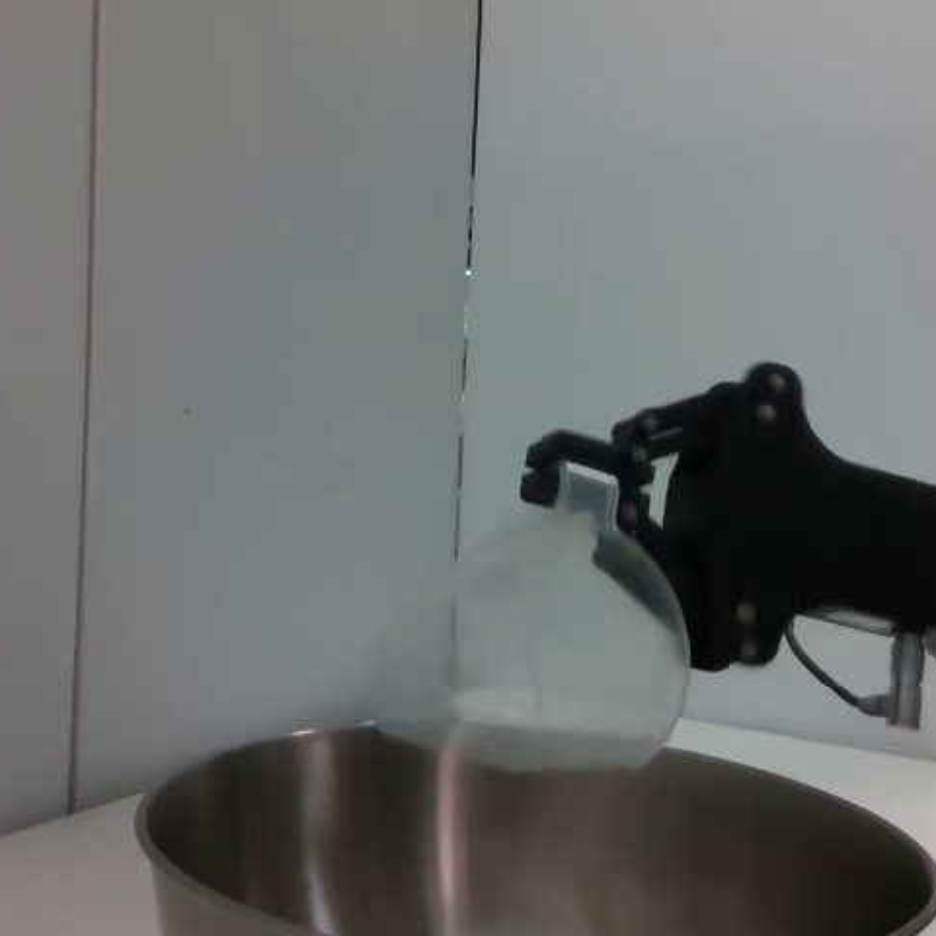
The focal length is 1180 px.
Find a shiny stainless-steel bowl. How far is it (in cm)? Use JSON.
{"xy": [346, 833], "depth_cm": 40.8}
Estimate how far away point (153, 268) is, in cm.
63.3
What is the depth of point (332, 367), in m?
0.78
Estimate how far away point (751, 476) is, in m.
0.37
